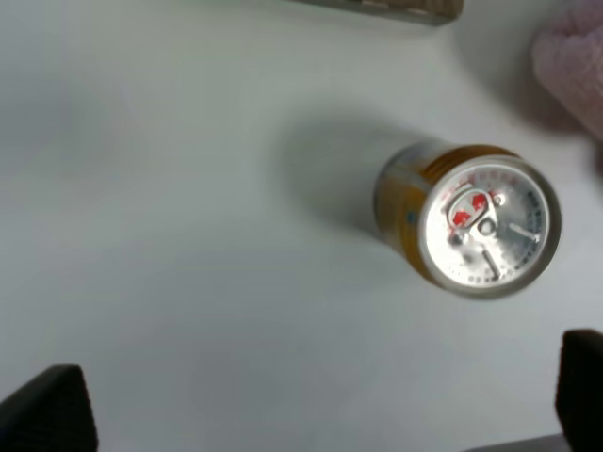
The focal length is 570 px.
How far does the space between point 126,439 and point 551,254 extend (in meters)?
0.264

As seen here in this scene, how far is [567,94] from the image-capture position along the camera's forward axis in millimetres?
270

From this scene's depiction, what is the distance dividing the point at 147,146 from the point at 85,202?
0.048m

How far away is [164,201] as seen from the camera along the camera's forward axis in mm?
332

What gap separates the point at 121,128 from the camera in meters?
0.326

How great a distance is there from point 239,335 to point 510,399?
0.571 feet

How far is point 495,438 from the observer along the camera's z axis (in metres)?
0.366

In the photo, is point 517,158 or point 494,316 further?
point 494,316

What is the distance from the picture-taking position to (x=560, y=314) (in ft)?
1.161

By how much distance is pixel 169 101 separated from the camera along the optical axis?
1.067 ft

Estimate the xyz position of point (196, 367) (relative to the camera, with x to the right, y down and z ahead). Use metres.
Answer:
(-0.066, 0.084, 0.346)

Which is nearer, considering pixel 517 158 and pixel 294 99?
pixel 517 158

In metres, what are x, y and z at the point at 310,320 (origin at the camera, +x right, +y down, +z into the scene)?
(0.003, 0.056, 0.347)

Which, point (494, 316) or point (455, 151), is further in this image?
point (494, 316)

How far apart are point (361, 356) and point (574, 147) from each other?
6.95 inches

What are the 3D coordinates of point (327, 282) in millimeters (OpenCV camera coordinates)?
(13, 33, 343)

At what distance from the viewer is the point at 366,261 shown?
34.3 centimetres

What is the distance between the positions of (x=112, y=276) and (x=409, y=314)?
0.586 ft

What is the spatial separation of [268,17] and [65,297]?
199mm

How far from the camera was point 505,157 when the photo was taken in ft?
0.803

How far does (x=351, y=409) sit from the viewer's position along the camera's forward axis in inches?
14.05
